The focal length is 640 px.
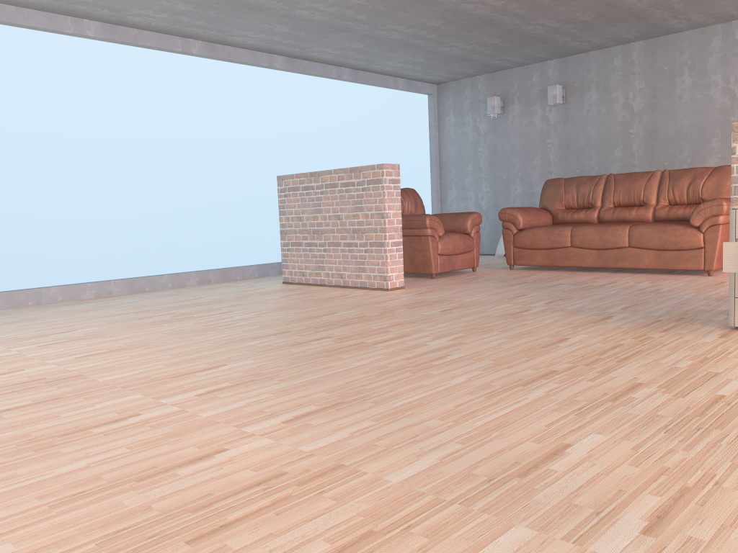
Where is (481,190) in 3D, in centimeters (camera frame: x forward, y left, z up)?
(892, -156, 120)

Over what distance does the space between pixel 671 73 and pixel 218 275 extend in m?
5.42

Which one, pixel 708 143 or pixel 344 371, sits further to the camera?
pixel 708 143

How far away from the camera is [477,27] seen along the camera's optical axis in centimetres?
644

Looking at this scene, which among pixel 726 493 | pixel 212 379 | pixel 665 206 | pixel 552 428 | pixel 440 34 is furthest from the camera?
pixel 440 34

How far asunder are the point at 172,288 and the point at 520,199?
4660mm

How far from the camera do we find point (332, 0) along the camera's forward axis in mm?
5432

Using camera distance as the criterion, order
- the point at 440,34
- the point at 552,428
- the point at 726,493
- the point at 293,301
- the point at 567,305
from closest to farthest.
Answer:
the point at 726,493
the point at 552,428
the point at 567,305
the point at 293,301
the point at 440,34

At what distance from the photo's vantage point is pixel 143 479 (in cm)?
163

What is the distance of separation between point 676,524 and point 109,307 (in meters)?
4.67

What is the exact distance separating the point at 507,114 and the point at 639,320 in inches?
219

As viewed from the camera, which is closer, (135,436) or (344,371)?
(135,436)

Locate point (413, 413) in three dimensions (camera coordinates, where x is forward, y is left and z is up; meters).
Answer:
(2.07, -0.14, -0.44)

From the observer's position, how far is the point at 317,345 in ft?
10.5

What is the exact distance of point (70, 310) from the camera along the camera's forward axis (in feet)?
16.3

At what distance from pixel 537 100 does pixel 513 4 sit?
2.59 meters

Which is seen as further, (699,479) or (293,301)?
(293,301)

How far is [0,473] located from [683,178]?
20.2 feet

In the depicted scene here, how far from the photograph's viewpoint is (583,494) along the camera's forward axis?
1439 millimetres

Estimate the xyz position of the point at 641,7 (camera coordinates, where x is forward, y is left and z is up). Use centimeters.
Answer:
(601, -256, 253)

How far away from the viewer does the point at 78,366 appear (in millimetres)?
2970

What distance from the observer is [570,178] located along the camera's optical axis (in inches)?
277

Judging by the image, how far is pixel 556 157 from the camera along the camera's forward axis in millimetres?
8086
